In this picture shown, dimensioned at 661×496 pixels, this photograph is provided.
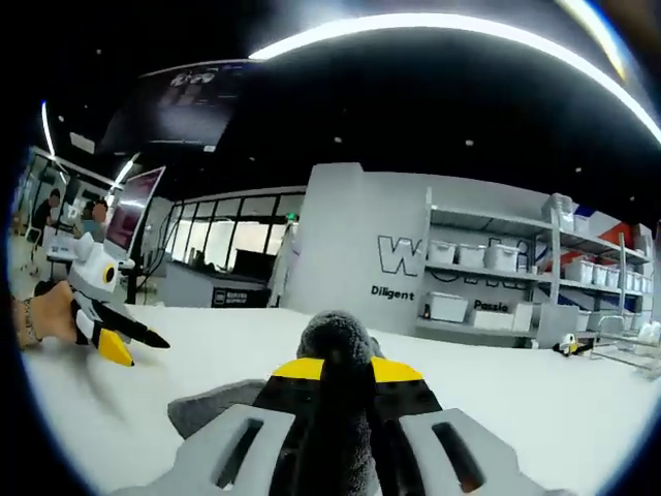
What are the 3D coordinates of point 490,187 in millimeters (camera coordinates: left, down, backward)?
(-2019, -967, -2411)

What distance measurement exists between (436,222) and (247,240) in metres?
3.560

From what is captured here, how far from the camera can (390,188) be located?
2827mm

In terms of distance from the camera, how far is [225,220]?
4.529 m

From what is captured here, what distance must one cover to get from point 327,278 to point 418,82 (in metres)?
2.502

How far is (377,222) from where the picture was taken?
280.7cm

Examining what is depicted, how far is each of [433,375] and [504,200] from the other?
9.486 ft

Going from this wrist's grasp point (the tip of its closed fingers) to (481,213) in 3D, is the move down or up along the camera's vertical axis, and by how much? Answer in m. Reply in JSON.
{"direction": "up", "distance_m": 0.504}

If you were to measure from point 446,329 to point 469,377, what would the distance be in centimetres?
157.5

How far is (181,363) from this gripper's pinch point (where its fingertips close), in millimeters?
341

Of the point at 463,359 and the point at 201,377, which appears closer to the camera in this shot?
the point at 201,377

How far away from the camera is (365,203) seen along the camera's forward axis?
9.459 feet

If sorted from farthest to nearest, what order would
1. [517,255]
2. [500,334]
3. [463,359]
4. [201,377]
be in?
[517,255], [500,334], [463,359], [201,377]

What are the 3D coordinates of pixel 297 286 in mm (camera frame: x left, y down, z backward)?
(595, 382, -2836)

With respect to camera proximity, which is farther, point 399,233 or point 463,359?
point 399,233

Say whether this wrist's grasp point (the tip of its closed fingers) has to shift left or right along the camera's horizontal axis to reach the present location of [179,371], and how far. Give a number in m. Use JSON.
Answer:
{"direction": "left", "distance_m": 0.269}

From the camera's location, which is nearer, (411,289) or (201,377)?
(201,377)

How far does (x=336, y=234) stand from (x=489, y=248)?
1877 millimetres

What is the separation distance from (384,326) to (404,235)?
1.160m

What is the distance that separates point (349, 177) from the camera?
9.713 feet

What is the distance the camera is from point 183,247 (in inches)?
190.73

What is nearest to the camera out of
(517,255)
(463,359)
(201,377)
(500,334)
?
(201,377)

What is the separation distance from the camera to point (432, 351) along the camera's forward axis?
0.688 metres

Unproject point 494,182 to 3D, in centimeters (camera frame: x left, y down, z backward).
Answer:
(-210.8, -105.4, -239.8)

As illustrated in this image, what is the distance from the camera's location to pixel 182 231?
4998mm

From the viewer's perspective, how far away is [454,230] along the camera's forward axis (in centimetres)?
246.1

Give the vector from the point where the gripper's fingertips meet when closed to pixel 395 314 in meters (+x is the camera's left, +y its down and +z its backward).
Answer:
(-0.619, 0.635, -2.429)
